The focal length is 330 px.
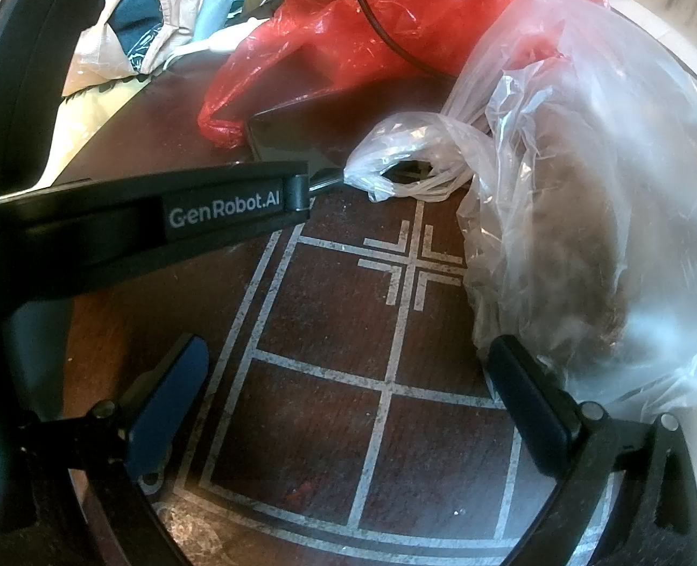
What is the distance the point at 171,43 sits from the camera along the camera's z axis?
18.9 centimetres

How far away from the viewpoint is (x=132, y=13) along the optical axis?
14.3 centimetres

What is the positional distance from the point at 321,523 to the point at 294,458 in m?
0.026

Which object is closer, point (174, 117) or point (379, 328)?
point (379, 328)

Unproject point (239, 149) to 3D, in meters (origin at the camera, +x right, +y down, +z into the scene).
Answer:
(-0.059, -0.071, 0.161)

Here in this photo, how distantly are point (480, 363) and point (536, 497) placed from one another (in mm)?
62

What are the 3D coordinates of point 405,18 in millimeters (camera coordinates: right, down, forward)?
(32, -143, 137)

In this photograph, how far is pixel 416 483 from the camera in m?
0.097

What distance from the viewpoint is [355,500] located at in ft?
0.309

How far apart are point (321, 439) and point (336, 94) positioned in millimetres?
173

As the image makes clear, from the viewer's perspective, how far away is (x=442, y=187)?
149 millimetres

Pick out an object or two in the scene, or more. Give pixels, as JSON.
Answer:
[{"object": "clear plastic bag", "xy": [617, 209]}]

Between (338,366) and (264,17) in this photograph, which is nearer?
(338,366)

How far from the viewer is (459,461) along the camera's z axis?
10.1 centimetres

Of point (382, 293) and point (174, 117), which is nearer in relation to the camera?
point (382, 293)

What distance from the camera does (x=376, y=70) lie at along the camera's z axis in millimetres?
164

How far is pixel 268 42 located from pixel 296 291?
0.466ft

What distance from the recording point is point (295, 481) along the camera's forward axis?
0.097 meters
